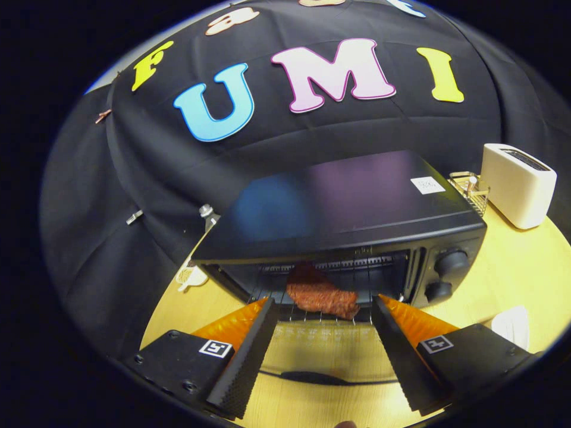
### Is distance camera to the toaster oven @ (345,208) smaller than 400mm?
yes

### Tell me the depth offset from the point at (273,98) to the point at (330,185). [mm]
-308mm

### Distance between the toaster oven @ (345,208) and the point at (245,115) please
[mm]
602mm

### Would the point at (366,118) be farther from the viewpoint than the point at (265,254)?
yes

